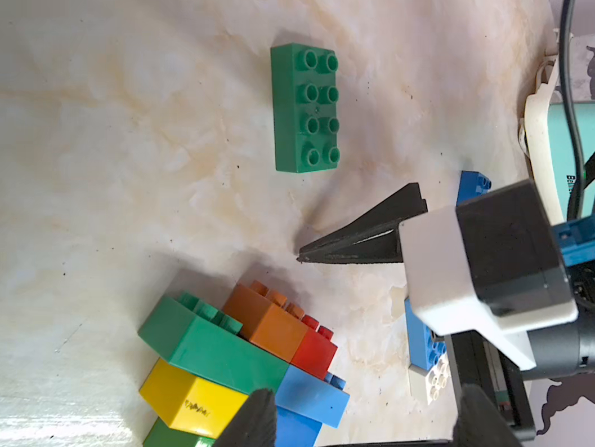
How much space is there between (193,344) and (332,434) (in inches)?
6.63

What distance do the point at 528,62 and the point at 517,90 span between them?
56 millimetres

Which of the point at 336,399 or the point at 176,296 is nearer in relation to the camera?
the point at 176,296

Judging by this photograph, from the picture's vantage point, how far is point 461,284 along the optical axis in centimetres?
10.2

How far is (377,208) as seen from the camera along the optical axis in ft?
0.688

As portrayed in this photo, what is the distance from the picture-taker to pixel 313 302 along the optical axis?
251 millimetres

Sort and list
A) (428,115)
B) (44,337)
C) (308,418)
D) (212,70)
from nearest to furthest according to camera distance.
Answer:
(44,337), (212,70), (308,418), (428,115)

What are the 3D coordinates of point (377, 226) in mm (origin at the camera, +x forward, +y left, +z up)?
(207, -46, -1)

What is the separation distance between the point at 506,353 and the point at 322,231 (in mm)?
132

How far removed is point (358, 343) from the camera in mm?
289

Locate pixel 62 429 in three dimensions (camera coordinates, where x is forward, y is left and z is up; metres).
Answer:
(0.169, 0.088, -0.074)

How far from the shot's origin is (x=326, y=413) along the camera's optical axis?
225 millimetres

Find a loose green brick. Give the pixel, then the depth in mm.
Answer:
(304, 107), 200 mm

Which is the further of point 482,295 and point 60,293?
point 60,293

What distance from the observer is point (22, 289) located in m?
0.154

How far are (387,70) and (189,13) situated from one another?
5.88 inches

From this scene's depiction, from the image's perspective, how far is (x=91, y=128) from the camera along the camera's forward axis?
0.157 m

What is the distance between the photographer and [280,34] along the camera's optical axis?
204 millimetres
